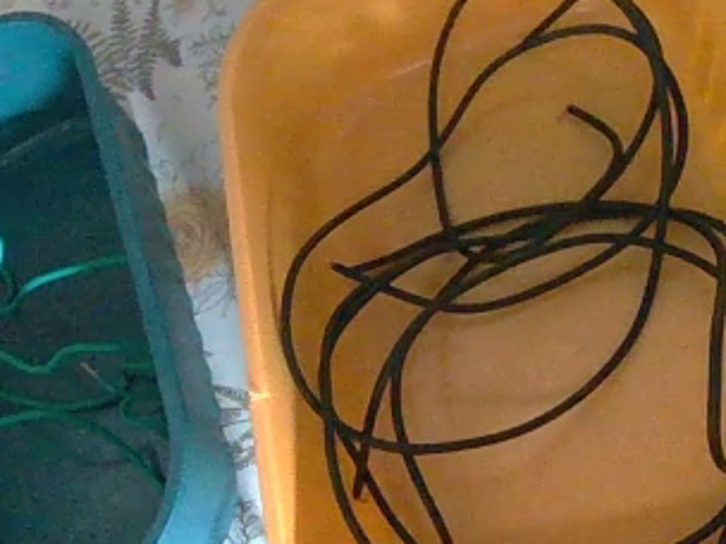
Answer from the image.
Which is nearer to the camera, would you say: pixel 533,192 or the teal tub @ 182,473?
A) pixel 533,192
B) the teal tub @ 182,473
B
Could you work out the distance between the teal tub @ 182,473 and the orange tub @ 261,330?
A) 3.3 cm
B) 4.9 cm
B
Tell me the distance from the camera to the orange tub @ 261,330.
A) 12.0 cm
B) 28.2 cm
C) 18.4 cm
B
